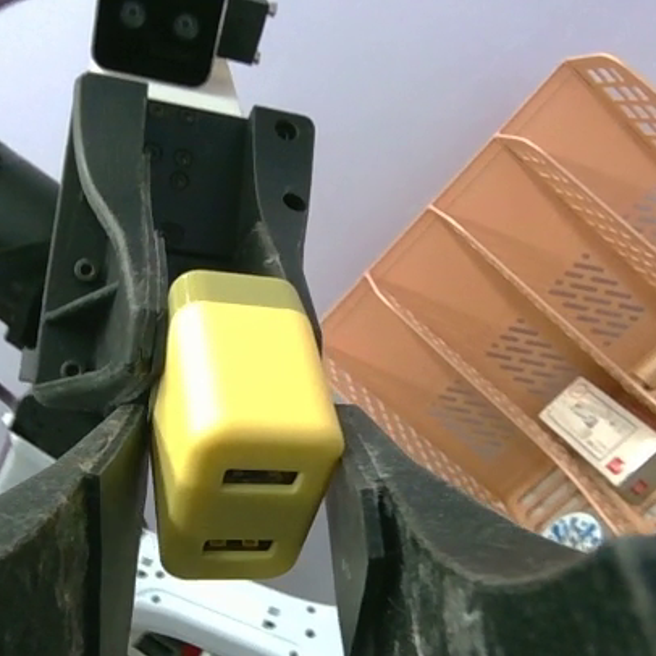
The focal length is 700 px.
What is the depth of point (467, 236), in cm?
60.1
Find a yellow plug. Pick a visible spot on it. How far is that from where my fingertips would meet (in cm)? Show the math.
Where the fingertips would meet: pixel (237, 417), depth ≈ 14.9 cm
Yellow plug: pixel (243, 414), depth ≈ 11.4 cm
Ahead = object depth - fingertip depth = 11.4 - 14.9 = -3.5 cm
Right of the fingertips ≈ 0.2 cm
Down from the fingertips ≈ -0.5 cm
Total distance = √(ahead² + right² + down²) = √((-3.5)² + 0.2² + (-0.5)²) = 3.5 cm
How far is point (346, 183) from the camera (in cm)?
67.2
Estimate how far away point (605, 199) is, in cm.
60.6
